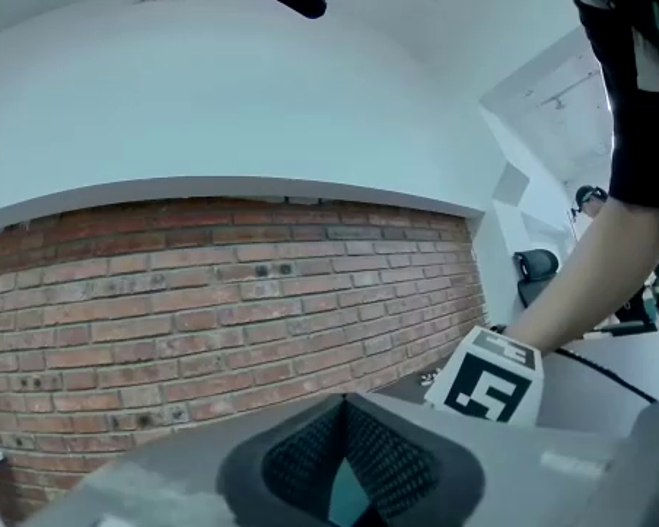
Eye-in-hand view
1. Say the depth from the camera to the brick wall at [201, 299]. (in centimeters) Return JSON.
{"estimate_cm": 53.5}
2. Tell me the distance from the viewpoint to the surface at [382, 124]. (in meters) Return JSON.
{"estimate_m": 0.826}
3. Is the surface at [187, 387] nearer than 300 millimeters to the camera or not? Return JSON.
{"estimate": false}
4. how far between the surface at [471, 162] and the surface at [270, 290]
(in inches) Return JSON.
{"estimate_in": 51.6}
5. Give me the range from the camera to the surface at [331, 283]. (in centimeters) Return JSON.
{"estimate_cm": 70.1}
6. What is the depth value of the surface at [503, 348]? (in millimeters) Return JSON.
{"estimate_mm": 140}
